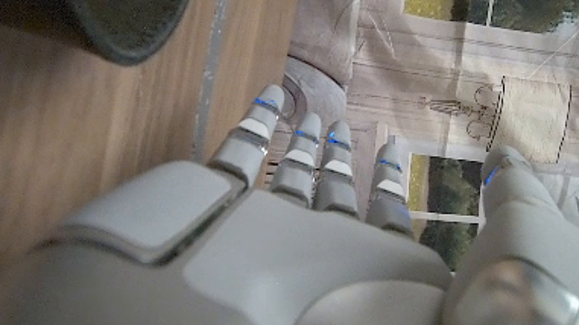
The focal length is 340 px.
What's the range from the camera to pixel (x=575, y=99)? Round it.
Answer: Somewhere near 42 cm.
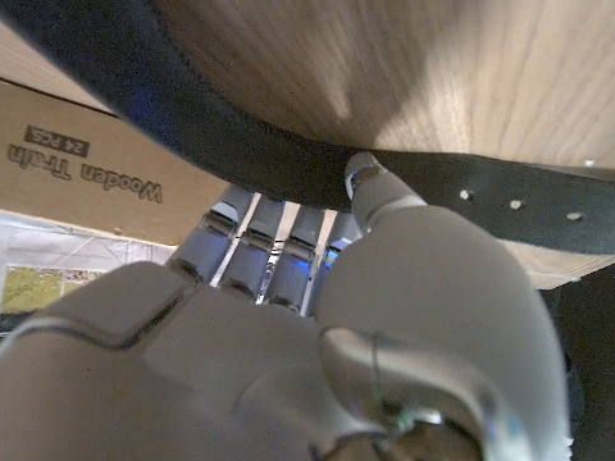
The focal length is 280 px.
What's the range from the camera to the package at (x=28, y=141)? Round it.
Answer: Somewhere near 15 cm.
